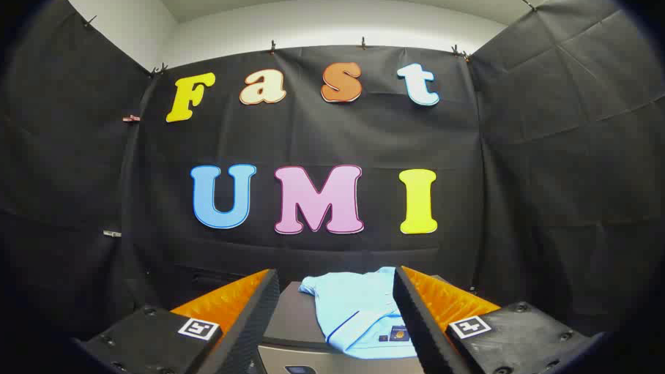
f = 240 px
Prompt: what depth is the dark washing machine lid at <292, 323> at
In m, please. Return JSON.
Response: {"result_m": 0.377}

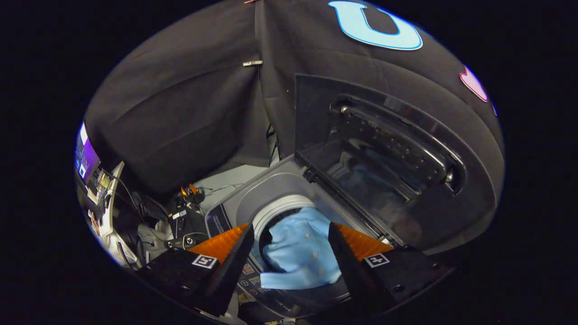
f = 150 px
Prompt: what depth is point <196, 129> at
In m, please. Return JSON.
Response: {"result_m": 0.739}

